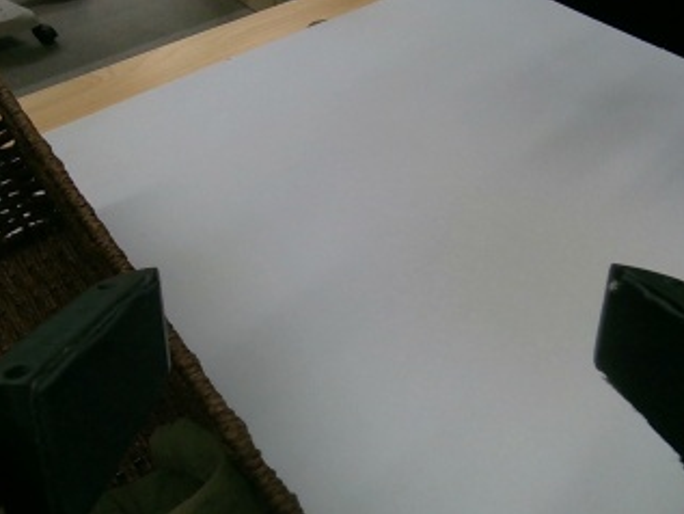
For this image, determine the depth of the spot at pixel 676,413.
About 75 millimeters
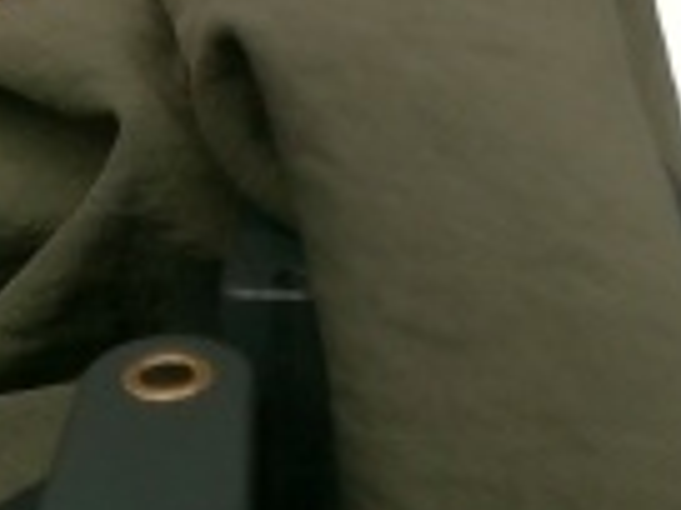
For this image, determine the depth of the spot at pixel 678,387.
About 73 millimeters
